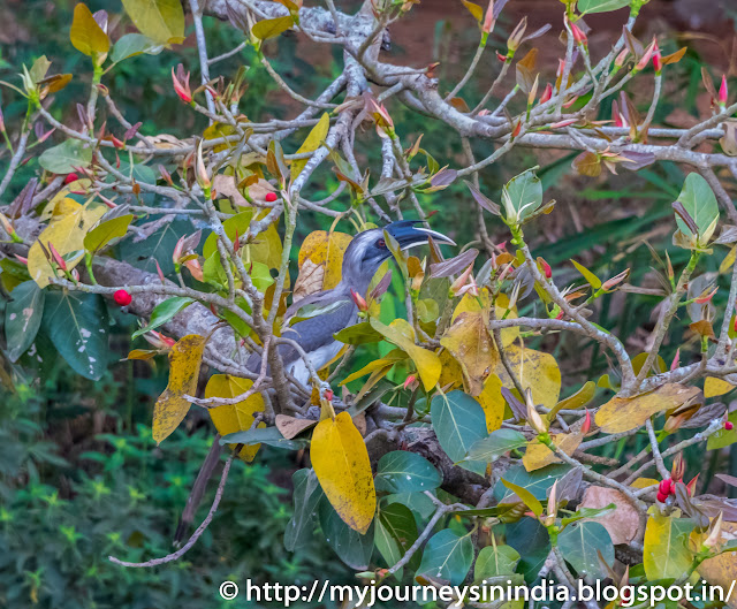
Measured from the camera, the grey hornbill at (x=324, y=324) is six feet away.
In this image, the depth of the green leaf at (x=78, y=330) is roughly five feet.
